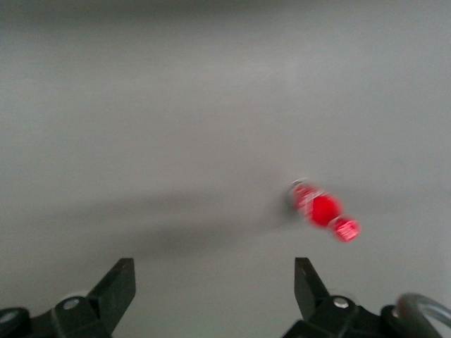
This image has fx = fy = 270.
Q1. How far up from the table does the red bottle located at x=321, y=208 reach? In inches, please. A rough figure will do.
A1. 7 in

